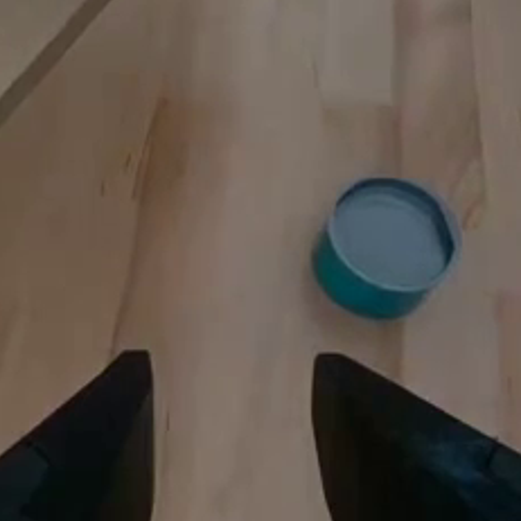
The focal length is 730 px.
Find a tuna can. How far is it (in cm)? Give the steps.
Pixel: (384, 242)
Edges: (350, 309), (419, 188)
Size in the image = sqrt((419 - 350)**2 + (309 - 188)**2) = 139 px
Real size ~ 7.1 cm
Distance from the camera = focal length * real size / size in the image = 730 * 7.1 / 139 = 37.3 cm
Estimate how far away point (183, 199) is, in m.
0.38
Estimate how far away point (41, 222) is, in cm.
36.3
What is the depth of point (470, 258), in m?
0.37
